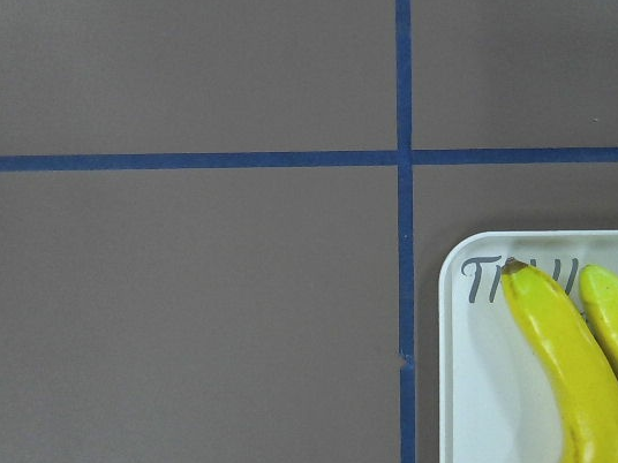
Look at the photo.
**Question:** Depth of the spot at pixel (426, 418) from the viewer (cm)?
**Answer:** 36.1 cm

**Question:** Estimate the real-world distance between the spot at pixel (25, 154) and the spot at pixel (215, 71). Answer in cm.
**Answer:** 13.5 cm

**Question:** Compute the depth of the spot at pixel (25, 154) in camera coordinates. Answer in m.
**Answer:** 0.357 m

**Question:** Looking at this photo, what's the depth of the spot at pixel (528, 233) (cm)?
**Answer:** 34.3 cm

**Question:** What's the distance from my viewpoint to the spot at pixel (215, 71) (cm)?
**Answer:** 35.2 cm

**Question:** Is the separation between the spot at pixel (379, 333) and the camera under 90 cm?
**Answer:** Yes

